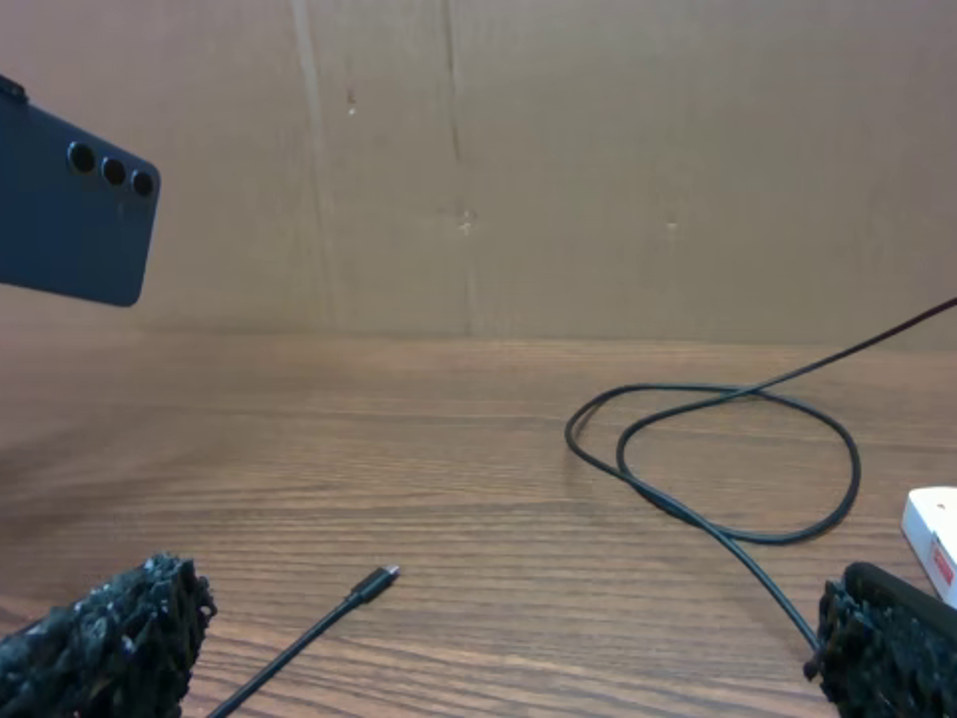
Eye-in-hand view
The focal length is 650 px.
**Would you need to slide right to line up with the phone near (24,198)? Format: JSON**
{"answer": false}

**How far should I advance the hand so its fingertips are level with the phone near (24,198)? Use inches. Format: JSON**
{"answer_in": 8}

